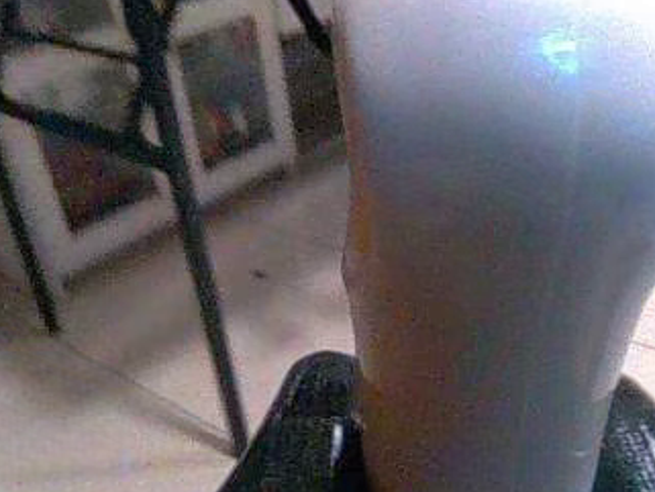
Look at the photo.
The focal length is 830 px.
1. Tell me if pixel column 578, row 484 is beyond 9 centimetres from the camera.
No.
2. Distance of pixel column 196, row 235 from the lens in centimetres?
101 centimetres.
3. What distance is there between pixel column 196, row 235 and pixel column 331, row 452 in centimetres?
96 centimetres.
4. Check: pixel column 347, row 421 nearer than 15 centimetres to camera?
Yes.
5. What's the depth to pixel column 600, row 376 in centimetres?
6 centimetres.
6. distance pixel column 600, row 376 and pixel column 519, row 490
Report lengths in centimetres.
1 centimetre.
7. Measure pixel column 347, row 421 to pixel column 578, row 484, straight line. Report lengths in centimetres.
2 centimetres.
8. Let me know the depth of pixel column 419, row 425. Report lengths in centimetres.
6 centimetres.
